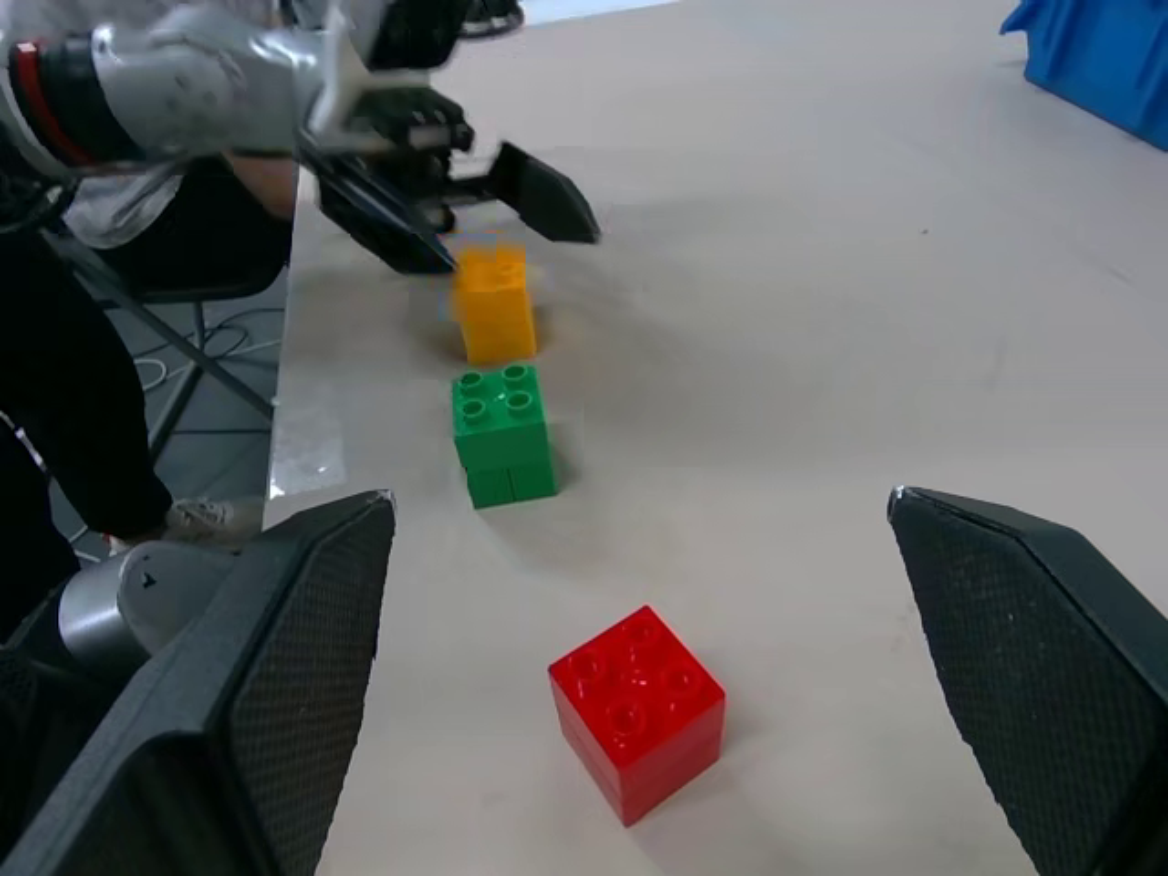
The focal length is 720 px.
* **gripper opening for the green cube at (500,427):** 1.2 inches.
